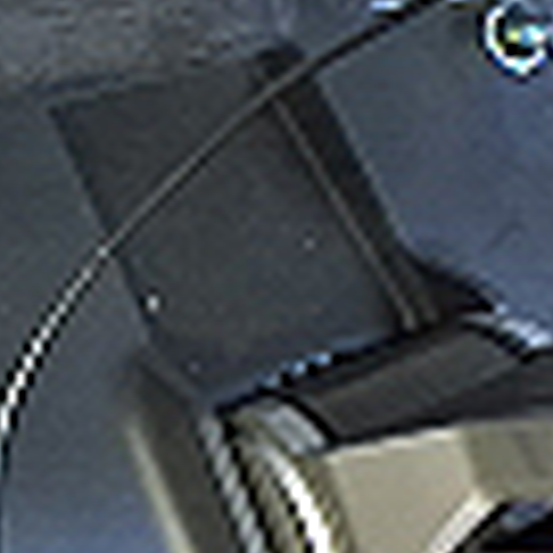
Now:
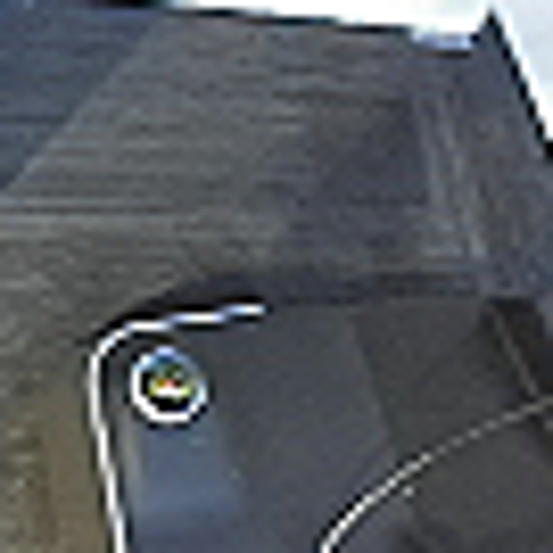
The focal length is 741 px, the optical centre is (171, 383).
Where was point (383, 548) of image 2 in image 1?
[110, 384]
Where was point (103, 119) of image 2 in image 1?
out of view
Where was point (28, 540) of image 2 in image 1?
out of view
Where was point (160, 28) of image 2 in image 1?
out of view
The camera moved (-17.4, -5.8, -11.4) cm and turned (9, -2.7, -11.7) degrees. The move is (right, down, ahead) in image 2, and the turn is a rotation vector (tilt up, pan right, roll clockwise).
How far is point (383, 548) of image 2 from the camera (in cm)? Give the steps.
In image 1: (110, 384)
Lens distortion: small
Corrected for the turn = (110, 384) rotated by (-9, 2.7, 11.7) degrees = (134, 491)
Disparity in x = 134 − 383 = -249 px
Pixels from centre = 134 − 171 = -37 px
Depth = (focal length × move right − pixels from centre × move ahead) ÷ disparity = (741 × (-17.4) − (-37) × (-11.4)) ÷ (-249) = (-12893.4 − 421.8) ÷ (-249) = -13315.2 ÷ (-249) = 53.5 cm
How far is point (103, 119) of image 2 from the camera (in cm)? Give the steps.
In image 1: out of view, so can't triangulate
Depth ≈ 87.1 cm
